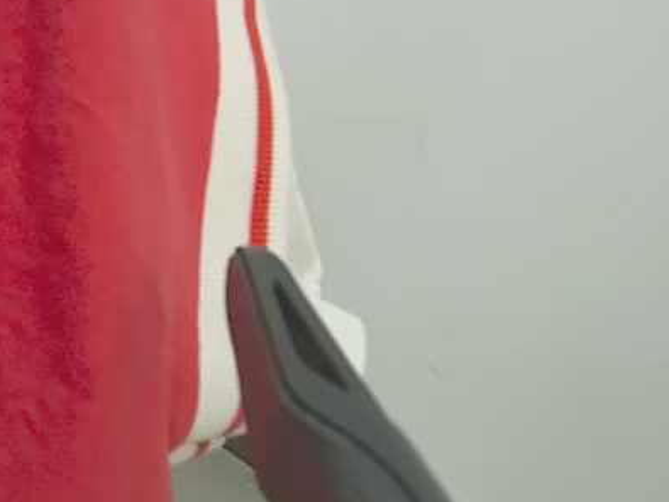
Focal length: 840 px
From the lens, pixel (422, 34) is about 0.572 metres away.
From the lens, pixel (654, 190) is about 0.569 metres away.
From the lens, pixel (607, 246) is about 0.580 metres away.
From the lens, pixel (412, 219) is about 0.582 metres away.
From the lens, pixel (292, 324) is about 0.094 metres away.
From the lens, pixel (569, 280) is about 0.585 metres away.
